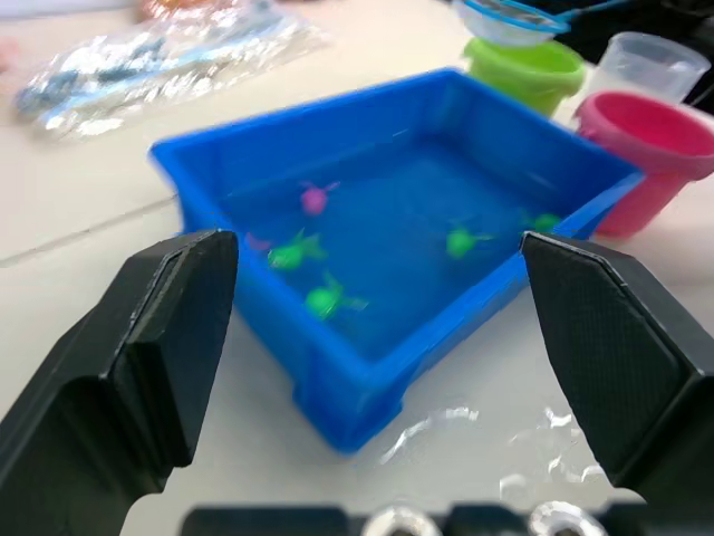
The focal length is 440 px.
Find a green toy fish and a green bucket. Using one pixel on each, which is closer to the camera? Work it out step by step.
Green toy fish: at (460, 240), depth ≈ 32.4 cm
Green bucket: at (539, 75), depth ≈ 37.8 cm
Depths: 32.4 < 37.8
Answer: green toy fish
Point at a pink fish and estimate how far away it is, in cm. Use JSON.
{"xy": [314, 198], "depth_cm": 30.6}
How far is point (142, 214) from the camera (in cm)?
32.7
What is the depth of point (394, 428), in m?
0.23
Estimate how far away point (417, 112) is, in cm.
38.3
